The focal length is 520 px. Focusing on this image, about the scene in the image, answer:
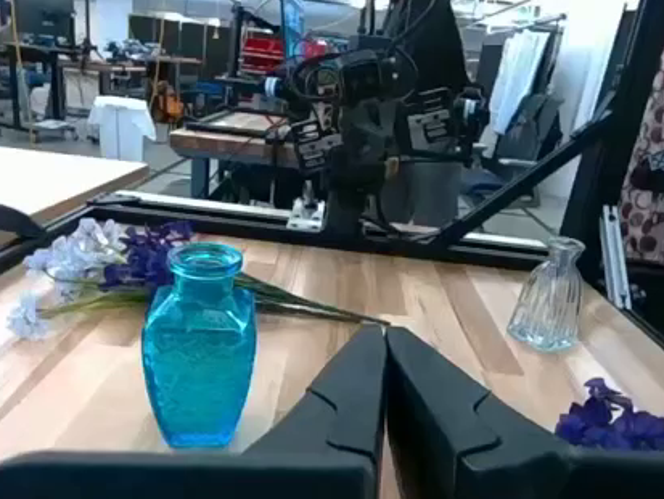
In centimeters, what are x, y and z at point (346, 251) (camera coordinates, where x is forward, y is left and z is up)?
(77.0, -2.2, -0.4)

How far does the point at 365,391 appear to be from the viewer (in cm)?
7.3

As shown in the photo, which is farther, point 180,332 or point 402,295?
point 402,295

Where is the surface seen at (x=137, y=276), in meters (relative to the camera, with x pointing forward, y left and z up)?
(0.512, 0.190, -0.026)

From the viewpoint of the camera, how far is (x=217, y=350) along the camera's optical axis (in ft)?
1.004

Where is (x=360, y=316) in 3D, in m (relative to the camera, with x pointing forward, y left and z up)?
(0.565, -0.032, -0.073)

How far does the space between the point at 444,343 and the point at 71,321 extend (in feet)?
1.191

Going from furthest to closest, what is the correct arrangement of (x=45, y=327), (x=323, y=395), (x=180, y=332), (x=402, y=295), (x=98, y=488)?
1. (x=402, y=295)
2. (x=45, y=327)
3. (x=180, y=332)
4. (x=323, y=395)
5. (x=98, y=488)

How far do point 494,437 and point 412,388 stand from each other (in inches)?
0.73

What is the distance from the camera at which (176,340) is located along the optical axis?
0.300 m

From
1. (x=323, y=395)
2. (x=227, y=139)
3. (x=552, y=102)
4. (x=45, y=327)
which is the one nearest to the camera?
(x=323, y=395)

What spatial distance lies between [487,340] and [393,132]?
24.9 cm

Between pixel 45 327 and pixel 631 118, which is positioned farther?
pixel 631 118

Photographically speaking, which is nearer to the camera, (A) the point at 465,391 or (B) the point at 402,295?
(A) the point at 465,391

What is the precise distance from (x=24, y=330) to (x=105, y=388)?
0.122 m

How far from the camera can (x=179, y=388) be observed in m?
0.310

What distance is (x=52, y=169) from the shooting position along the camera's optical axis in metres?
1.058

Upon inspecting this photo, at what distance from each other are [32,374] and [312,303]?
0.272 metres

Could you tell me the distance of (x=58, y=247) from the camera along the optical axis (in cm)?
53.4

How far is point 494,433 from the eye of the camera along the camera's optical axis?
2.44 inches

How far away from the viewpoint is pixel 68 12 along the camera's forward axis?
4.592 meters

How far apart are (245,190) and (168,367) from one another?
1699 mm

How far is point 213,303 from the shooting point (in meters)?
0.306
